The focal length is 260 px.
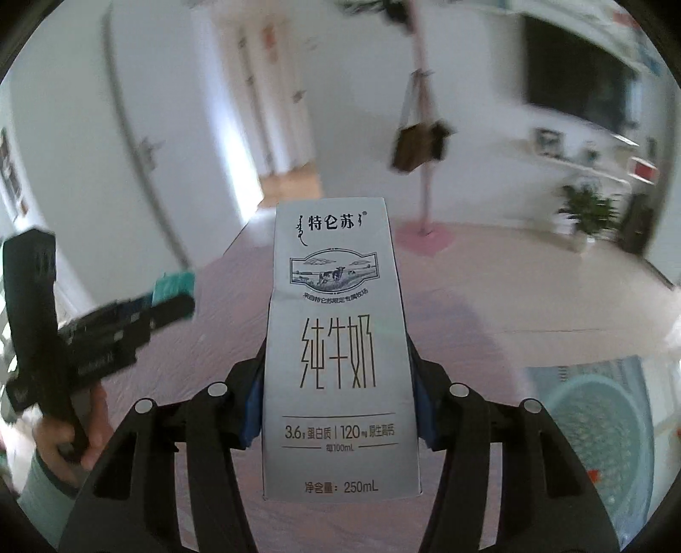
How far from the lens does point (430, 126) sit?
1109mm

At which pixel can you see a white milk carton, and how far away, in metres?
[336, 340], 0.099 metres

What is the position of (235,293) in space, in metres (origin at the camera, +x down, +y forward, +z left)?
(0.025, 0.370, 0.156)

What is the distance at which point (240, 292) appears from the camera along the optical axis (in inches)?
14.52

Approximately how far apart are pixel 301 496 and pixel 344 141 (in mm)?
1691

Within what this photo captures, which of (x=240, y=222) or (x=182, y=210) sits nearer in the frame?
(x=182, y=210)

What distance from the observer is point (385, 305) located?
10.5 cm

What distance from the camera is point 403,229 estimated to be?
5.508ft

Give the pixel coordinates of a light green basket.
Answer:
[596,421]

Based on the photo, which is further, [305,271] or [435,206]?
[435,206]

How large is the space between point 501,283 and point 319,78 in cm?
157.1

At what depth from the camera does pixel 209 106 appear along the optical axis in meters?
1.449

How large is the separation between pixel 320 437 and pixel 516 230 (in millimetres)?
1961

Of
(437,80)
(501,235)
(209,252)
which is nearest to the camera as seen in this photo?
(437,80)

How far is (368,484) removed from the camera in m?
0.071

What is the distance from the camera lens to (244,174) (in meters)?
2.068

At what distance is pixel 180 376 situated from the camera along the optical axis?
0.271 meters

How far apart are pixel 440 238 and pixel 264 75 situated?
256.9 centimetres

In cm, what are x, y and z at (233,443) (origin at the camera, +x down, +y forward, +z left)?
(5.1, 6.4, 3.3)

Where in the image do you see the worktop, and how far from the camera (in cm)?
(447, 323), 26.8 cm

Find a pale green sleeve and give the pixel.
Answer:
[38, 489]

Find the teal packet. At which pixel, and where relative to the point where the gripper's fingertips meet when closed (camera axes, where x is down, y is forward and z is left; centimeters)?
[173,284], offset (-3.0, 5.3, 13.7)
